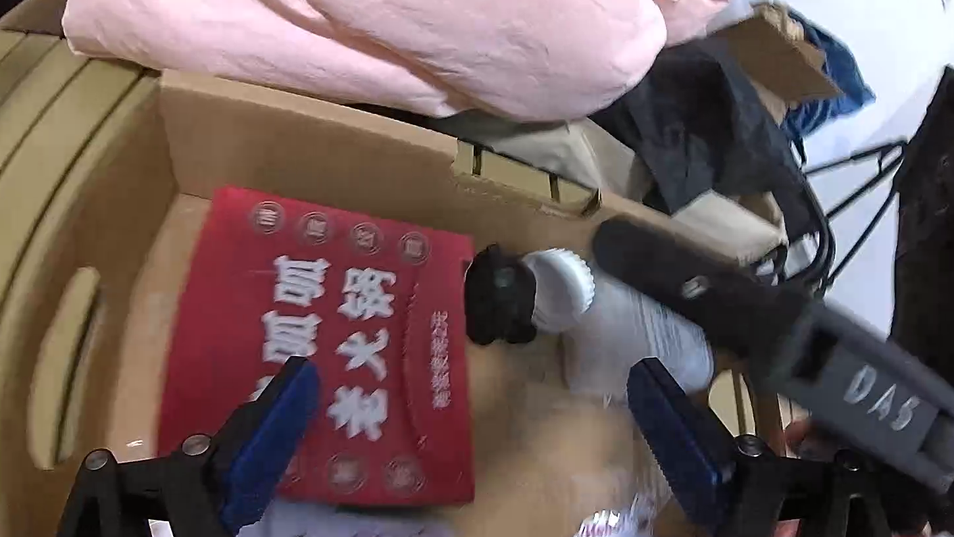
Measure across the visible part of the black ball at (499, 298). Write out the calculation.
True size ≈ 4.3 cm
Edge pixels: (498, 244), (501, 341)
Size in the image = √((501 − 498)² + (341 − 244)²) = 97 px
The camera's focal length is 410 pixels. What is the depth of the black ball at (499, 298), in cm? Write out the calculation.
Distance from the camera = focal length × true size / size in the image = 410 × 4.3 / 97 = 18.2 cm
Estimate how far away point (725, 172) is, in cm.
30.8
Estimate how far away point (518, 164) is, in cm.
27.0
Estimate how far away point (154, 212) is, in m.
0.127
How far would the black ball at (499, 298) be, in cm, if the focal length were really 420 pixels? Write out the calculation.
Distance from the camera = focal length × true size / size in the image = 420 × 4.3 / 97 = 18.6 cm
